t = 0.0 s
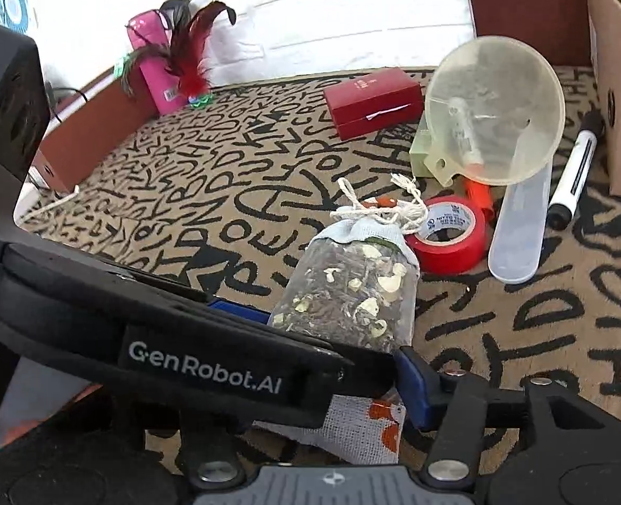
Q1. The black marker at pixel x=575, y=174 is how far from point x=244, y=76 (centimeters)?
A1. I'd say 55.7 centimeters.

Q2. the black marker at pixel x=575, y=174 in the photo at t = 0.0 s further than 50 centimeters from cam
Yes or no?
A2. no

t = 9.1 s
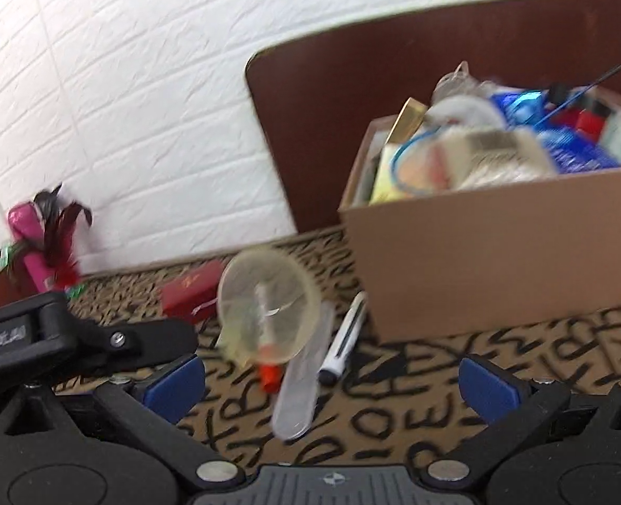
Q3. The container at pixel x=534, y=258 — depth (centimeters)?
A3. The container at pixel x=534, y=258 sits about 22.9 centimeters away.

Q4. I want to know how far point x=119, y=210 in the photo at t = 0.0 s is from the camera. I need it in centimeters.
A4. Roughly 40.7 centimeters from the viewpoint.

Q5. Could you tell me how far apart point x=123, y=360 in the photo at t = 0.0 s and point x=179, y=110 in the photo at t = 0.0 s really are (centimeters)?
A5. About 61.8 centimeters, straight-line.

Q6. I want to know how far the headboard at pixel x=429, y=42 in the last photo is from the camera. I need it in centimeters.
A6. 40.3 centimeters.

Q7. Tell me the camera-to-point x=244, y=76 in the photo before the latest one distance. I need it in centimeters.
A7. Maybe 61.3 centimeters.

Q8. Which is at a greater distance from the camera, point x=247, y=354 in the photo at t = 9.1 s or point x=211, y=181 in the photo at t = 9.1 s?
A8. That would be point x=211, y=181 in the photo at t = 9.1 s.

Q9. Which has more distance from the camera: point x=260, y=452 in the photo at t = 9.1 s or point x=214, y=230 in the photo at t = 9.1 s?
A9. point x=214, y=230 in the photo at t = 9.1 s

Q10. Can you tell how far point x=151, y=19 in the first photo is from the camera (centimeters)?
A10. It's about 53.8 centimeters away.

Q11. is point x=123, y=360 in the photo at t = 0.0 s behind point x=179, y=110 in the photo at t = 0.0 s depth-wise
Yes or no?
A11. no

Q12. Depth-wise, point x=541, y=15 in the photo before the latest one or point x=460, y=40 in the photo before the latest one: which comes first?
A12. The nearer one is point x=541, y=15 in the photo before the latest one.

